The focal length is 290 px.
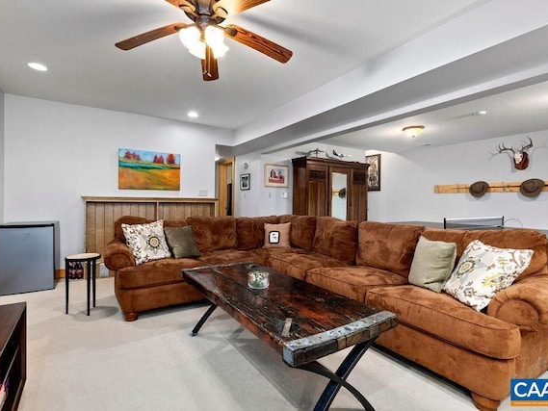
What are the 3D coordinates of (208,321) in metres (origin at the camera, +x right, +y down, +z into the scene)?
(-0.59, 1.04, 2.55)

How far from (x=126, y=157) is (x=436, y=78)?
13.6ft

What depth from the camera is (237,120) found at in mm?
4739

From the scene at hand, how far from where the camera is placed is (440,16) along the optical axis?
2.09m

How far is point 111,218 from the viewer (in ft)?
13.8

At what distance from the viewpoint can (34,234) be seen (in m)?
3.33

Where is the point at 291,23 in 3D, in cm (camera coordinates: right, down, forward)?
(13, -140, 220)

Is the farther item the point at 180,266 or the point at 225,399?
the point at 180,266

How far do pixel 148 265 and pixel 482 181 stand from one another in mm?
5974

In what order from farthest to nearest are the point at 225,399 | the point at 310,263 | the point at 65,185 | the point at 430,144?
1. the point at 430,144
2. the point at 65,185
3. the point at 310,263
4. the point at 225,399

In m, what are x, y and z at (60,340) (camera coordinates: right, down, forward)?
(-1.66, 1.05, 2.18)

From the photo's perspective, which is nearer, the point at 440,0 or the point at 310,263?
the point at 440,0

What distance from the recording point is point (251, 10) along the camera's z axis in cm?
205

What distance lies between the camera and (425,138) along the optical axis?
5.44 metres

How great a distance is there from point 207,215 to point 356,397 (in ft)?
13.0

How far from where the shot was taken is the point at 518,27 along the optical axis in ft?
6.00

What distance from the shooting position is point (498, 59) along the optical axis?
2.10 m

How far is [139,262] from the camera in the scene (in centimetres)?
276

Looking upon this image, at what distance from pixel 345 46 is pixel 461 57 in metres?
0.90

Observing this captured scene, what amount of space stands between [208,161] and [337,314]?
4.16m

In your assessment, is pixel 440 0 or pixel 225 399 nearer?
pixel 225 399

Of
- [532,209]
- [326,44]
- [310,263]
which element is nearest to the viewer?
[326,44]

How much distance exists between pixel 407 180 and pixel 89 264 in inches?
257
